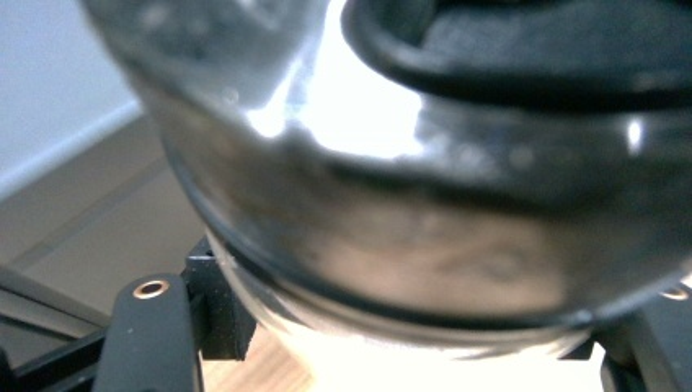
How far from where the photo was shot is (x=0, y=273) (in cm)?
23.0

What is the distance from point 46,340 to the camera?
233 millimetres

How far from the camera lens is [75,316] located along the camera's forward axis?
0.241 m
